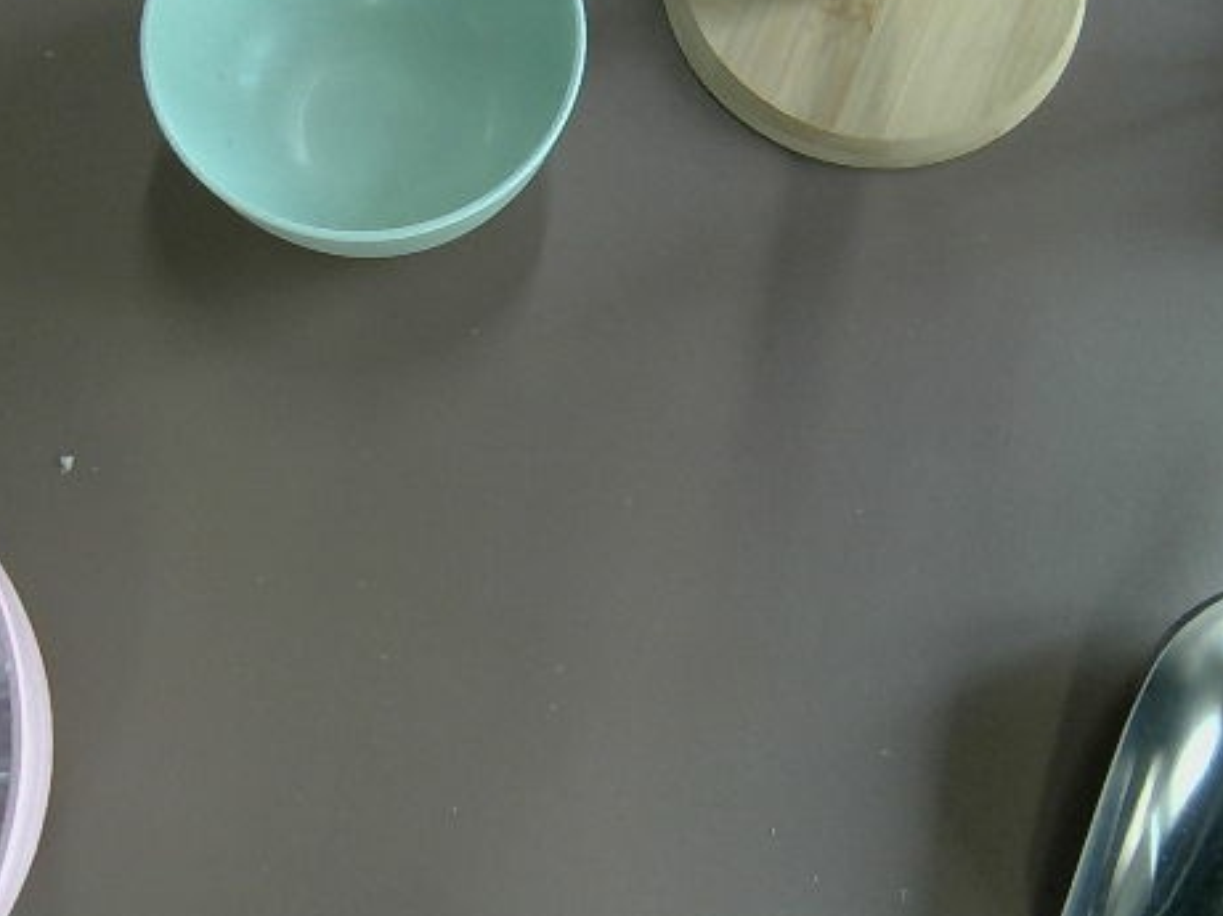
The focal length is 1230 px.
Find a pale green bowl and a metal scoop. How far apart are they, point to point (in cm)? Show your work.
Pale green bowl: at (362, 38), depth ≈ 41.7 cm
Metal scoop: at (1219, 909), depth ≈ 35.9 cm
Gap in the image plane ≈ 37.9 cm
Depth gap = 41.7 - 35.9 = 5.8 cm
Distance = √(gap in the image plane² + depth gap²) = √(37.9² + 5.8²) = 38.3 cm
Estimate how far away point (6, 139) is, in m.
0.423
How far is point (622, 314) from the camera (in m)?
0.414
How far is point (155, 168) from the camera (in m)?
0.422
